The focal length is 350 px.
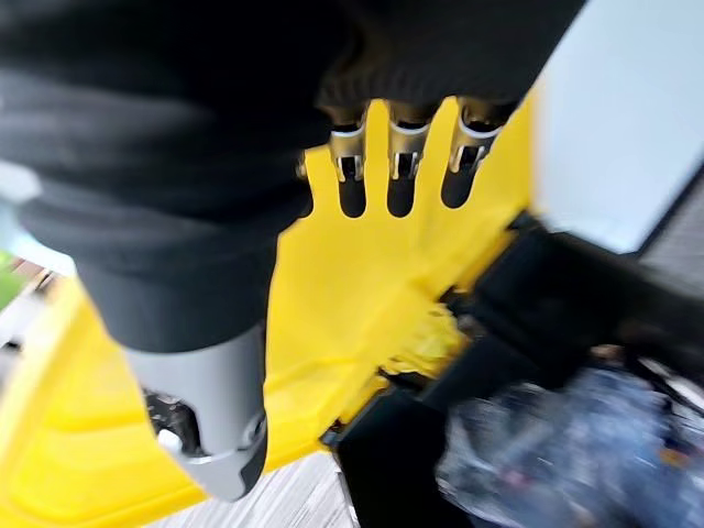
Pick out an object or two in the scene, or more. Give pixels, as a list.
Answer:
- yellow lid (362, 296)

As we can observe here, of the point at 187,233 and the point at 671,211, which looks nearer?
the point at 187,233

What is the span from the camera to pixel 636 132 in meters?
0.342

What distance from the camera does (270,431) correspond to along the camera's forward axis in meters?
0.324

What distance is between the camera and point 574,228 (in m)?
0.362

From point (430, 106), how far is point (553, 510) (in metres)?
0.282

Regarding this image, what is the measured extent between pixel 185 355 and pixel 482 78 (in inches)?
3.49

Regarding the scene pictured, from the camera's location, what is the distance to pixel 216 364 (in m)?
0.082

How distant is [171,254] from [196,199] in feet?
0.038

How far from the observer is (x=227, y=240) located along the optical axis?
65 mm

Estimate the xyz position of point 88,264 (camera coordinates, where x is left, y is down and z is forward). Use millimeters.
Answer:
(46, -3, 65)

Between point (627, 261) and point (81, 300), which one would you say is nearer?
point (81, 300)

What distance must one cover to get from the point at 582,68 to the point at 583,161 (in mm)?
81

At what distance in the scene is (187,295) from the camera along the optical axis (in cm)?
7.0

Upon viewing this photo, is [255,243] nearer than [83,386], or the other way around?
[255,243]

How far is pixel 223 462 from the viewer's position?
0.305 feet

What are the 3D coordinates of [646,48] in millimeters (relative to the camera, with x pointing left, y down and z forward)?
(-280, -209, 309)

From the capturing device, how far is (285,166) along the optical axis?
0.065m
